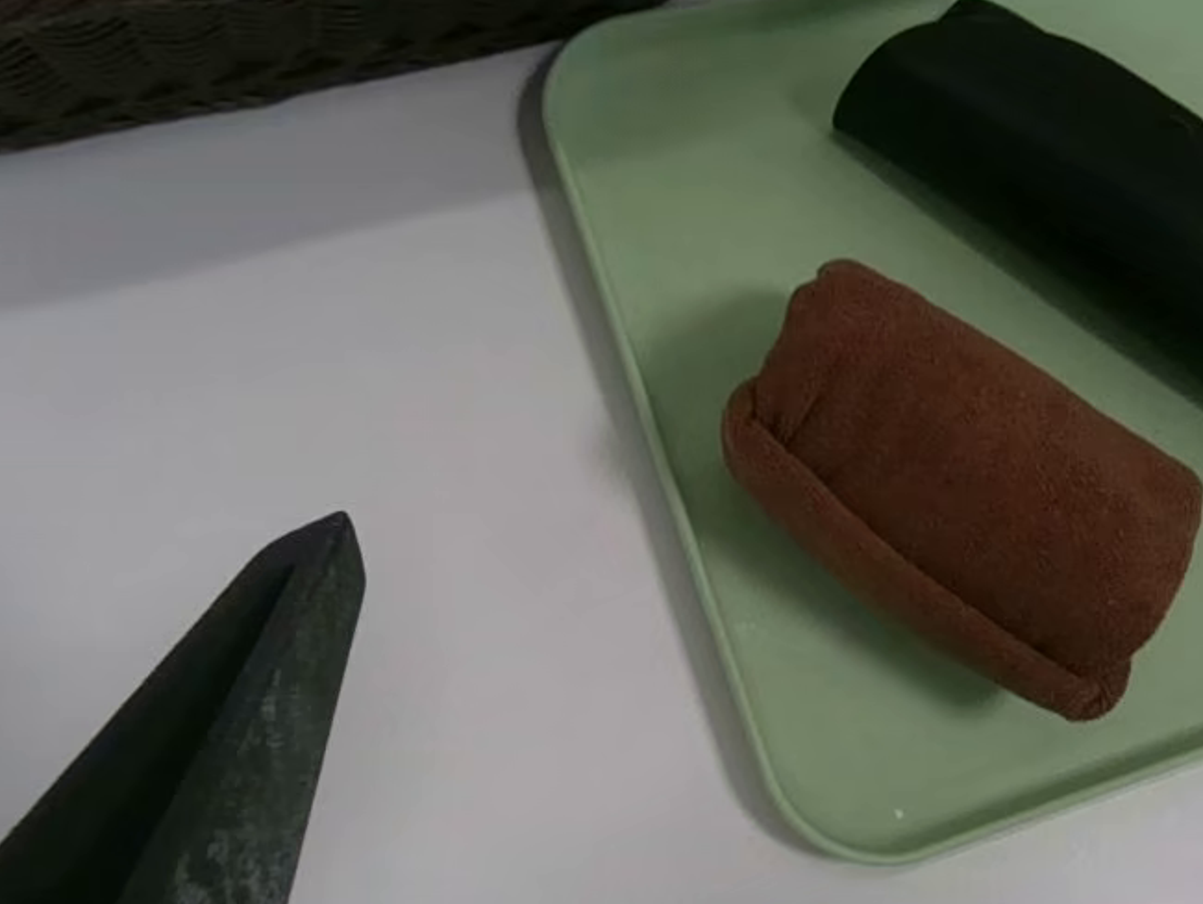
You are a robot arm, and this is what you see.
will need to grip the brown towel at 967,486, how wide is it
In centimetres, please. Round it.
7 centimetres

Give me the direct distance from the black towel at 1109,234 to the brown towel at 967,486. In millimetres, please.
111 millimetres

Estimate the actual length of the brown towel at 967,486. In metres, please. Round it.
0.11 metres

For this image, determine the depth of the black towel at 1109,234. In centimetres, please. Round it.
34 centimetres

